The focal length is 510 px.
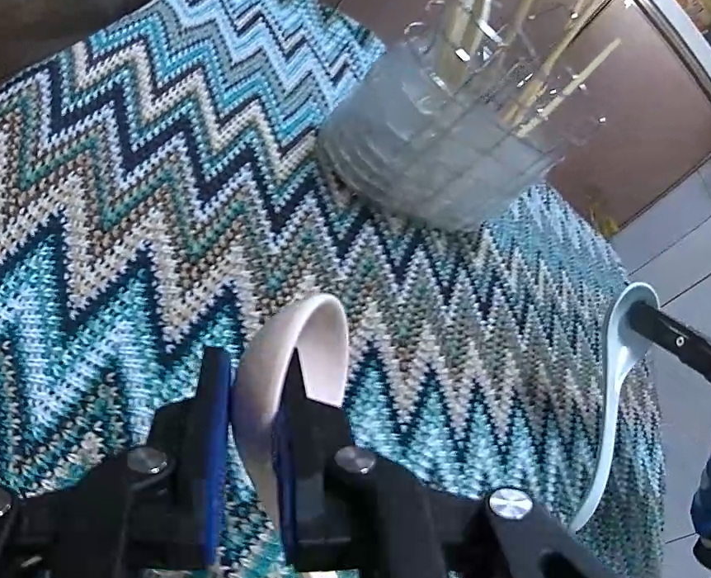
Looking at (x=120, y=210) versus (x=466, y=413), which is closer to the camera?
(x=120, y=210)

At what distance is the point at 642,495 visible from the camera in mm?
376

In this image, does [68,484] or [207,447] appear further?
[68,484]

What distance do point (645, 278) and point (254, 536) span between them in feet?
3.855

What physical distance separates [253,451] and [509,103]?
23.0cm

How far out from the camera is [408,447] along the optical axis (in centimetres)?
24.4

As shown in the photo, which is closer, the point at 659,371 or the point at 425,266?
the point at 425,266

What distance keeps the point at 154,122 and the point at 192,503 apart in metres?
0.218

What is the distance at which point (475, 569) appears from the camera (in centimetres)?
7.3

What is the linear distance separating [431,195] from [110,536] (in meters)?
0.283

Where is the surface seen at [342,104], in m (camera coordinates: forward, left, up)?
(0.298, 0.006, 0.113)

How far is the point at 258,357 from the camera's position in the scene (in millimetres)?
113

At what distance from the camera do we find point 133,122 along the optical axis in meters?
0.229

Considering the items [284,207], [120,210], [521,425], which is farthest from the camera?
[521,425]

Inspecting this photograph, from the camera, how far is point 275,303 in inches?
9.19

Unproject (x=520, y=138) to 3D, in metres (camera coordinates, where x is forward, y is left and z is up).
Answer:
(0.280, -0.101, 0.085)

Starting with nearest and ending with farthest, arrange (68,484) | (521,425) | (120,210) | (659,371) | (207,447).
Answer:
1. (207,447)
2. (68,484)
3. (120,210)
4. (521,425)
5. (659,371)

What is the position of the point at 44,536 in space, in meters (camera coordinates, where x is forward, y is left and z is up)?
(0.062, 0.046, -0.041)

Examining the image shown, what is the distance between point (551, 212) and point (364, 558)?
51.5 centimetres

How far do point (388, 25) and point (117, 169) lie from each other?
1.027 m

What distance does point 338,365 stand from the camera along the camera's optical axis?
0.136 meters

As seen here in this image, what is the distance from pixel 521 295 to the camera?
1.269ft

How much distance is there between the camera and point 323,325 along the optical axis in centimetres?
13.0
